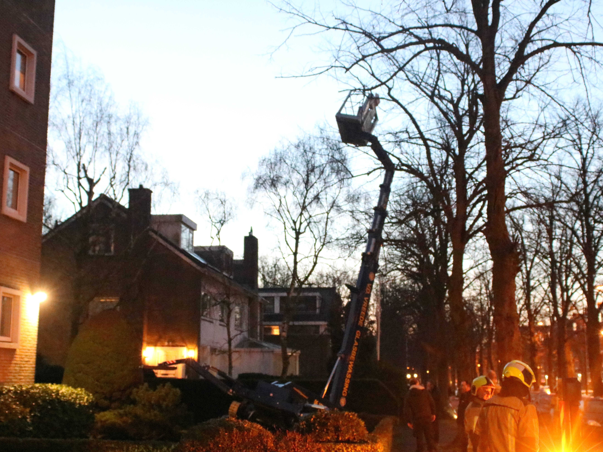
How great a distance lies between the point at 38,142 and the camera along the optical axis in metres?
19.3

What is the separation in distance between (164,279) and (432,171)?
2277 centimetres

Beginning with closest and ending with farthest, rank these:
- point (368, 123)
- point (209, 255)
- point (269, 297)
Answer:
point (368, 123), point (209, 255), point (269, 297)

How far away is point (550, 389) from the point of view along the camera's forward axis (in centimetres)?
5626

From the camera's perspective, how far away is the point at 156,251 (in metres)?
38.3

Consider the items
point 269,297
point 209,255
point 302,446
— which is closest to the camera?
point 302,446

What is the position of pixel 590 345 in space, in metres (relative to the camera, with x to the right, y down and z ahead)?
(14.07, 5.82, 36.22)

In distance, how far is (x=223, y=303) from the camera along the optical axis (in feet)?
128

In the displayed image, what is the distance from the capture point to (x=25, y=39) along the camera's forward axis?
1878cm

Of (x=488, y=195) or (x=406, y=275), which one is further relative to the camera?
(x=406, y=275)

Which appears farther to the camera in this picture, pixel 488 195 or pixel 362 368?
pixel 362 368

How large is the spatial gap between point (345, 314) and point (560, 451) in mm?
25286

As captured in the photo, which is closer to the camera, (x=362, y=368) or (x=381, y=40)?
(x=381, y=40)

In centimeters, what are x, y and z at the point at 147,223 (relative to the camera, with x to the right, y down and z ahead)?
(-730, -10, 3520)

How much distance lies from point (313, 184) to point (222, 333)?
435 inches

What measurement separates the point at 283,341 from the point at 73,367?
60.2 ft

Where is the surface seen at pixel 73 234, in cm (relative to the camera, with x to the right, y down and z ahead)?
(-1027, 38, 3354)

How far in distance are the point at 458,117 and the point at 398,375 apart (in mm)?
18192

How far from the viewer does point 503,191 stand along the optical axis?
43.9ft

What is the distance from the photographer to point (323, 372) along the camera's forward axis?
6082 centimetres

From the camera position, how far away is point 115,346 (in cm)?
1897

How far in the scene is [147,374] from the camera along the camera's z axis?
28362 millimetres

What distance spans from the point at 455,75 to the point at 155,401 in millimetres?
10913
